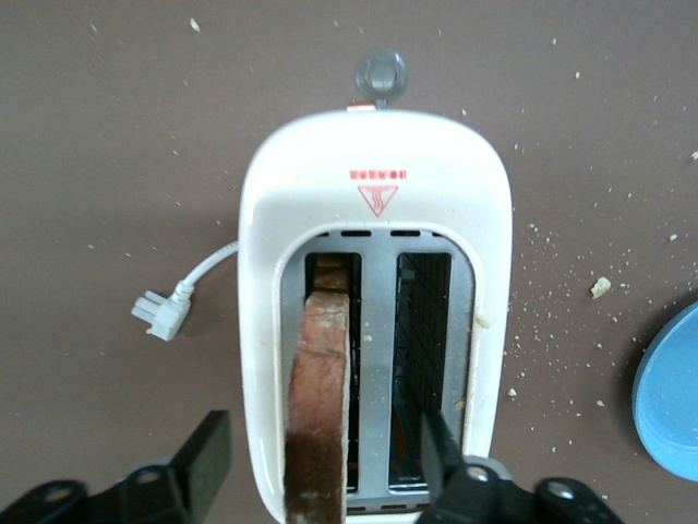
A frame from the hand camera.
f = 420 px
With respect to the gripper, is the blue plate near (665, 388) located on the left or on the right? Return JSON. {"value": "right"}
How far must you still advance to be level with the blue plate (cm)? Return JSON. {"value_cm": 22}
